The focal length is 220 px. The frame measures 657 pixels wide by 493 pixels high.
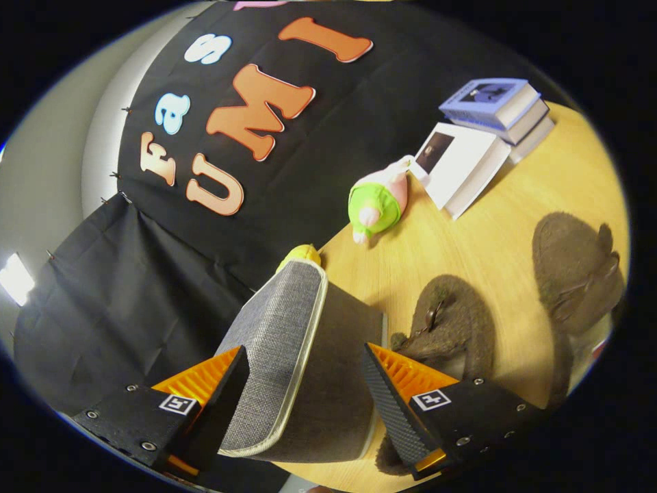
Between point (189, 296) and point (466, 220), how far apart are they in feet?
3.98

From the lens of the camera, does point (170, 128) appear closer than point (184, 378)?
No

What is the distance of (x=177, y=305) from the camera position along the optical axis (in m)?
0.93

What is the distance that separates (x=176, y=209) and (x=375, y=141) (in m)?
1.02

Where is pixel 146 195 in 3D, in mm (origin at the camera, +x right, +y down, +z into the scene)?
(-1035, -360, 952)

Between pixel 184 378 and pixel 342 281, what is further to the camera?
pixel 342 281

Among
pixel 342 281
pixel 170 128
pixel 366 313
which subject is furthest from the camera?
pixel 170 128

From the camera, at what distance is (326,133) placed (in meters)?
0.63

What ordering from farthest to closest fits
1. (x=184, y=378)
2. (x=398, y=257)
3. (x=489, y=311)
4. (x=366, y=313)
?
(x=398, y=257) > (x=366, y=313) > (x=489, y=311) > (x=184, y=378)

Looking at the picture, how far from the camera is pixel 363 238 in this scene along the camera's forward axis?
1.571 ft

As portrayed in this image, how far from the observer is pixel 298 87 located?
529mm

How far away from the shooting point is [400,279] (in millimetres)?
344

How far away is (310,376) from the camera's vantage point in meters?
0.17

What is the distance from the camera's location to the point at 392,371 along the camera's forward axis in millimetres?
104

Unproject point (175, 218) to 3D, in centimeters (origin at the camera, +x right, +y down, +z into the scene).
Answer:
(-83.6, -18.7, 102.3)

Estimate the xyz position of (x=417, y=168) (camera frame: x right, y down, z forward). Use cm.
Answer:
(21.0, -20.5, 46.3)

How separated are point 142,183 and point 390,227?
4.293 ft

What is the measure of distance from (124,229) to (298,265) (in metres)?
1.35

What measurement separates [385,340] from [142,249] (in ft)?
4.28

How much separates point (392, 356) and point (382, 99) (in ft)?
2.35

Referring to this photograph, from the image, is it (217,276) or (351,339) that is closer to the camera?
(351,339)

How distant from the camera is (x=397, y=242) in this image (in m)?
0.43

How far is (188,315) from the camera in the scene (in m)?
0.93
